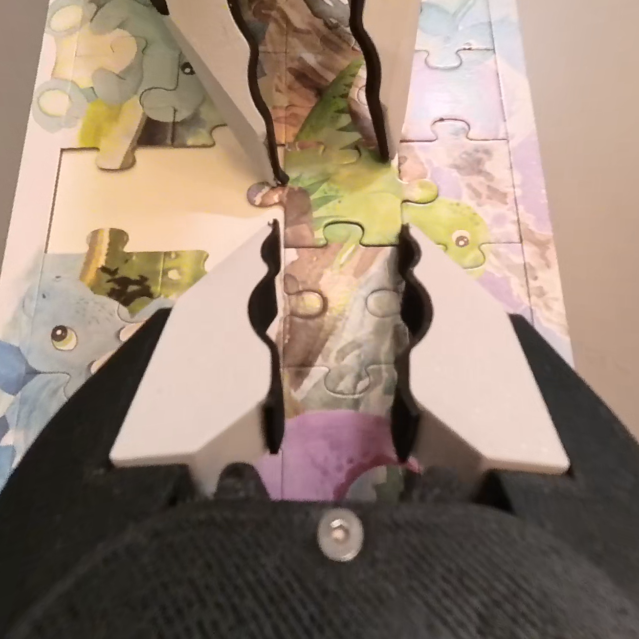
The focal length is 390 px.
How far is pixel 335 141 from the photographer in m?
0.157

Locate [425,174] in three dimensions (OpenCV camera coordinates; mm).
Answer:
(45, -61, 154)

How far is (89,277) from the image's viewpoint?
0.158 m

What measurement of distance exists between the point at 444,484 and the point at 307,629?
2.6 centimetres

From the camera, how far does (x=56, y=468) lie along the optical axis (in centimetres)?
6.7

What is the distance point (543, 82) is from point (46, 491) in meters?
0.211

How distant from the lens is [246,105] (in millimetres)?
128

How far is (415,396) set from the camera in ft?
0.243

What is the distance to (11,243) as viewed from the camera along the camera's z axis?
0.161 m

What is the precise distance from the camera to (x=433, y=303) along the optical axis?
94mm

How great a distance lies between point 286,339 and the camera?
15.1 cm

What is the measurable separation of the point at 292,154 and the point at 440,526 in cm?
14.4

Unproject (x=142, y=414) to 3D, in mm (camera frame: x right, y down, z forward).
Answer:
(-30, 15, 74)

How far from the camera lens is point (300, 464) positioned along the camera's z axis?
0.483 ft

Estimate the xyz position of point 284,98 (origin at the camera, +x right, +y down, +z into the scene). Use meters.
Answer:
(-0.015, -0.098, 0.160)
